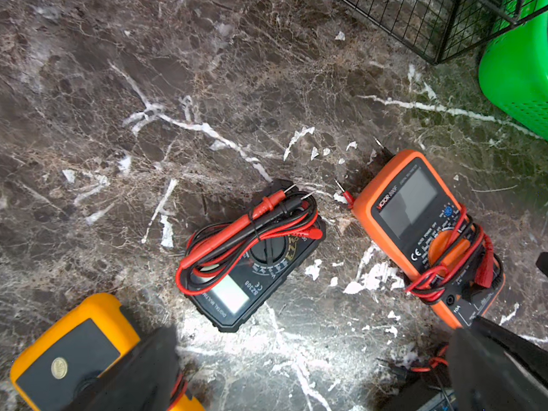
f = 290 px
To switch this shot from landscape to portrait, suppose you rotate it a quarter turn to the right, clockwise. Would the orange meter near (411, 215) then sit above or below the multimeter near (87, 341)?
below
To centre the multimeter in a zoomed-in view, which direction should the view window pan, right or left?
left
